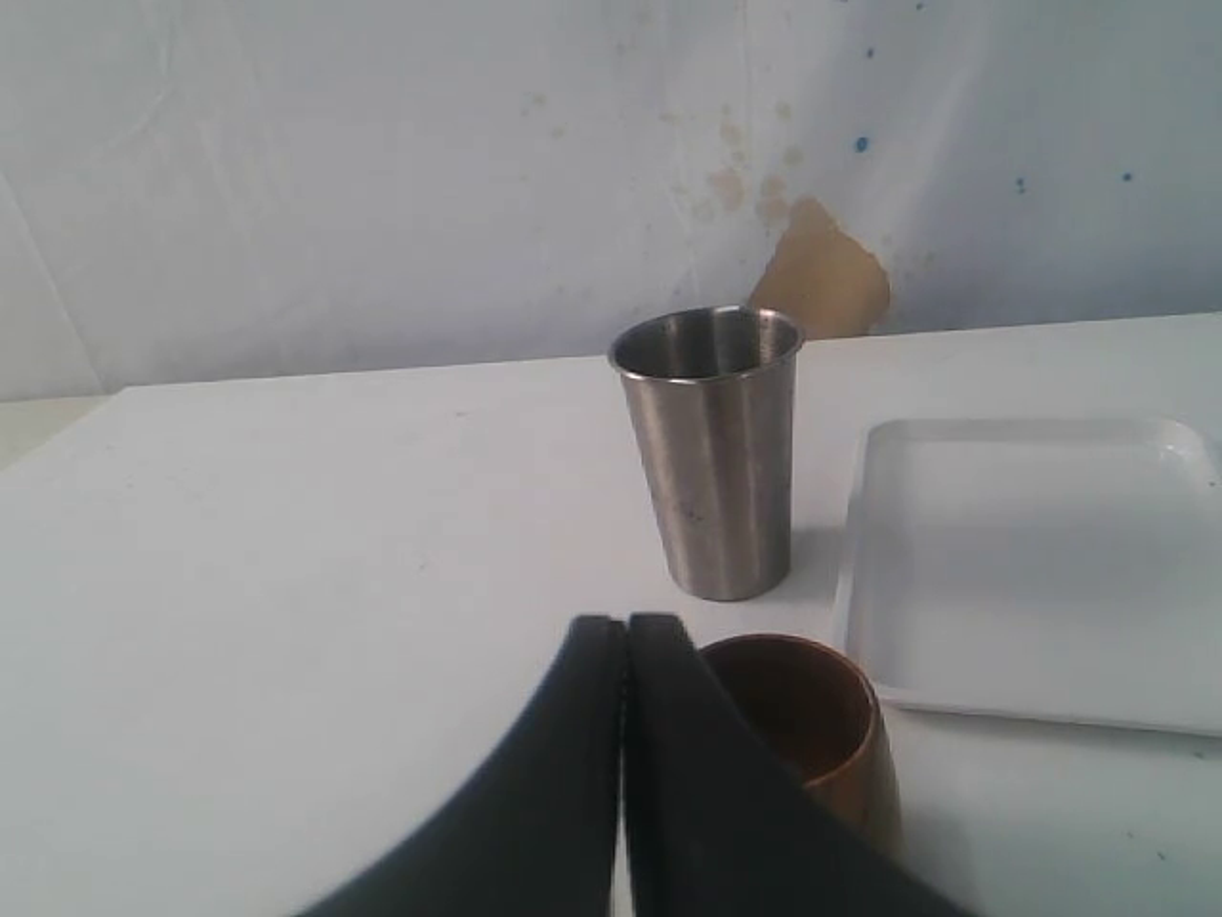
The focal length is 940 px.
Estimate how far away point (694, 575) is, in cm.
42.9
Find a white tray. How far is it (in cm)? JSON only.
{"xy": [1041, 575], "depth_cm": 41.8}
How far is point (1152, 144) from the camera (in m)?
0.670
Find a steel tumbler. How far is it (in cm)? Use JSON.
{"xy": [711, 449], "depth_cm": 38.2}
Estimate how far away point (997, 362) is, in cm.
63.4
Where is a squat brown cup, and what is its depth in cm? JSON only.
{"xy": [812, 713], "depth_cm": 29.1}
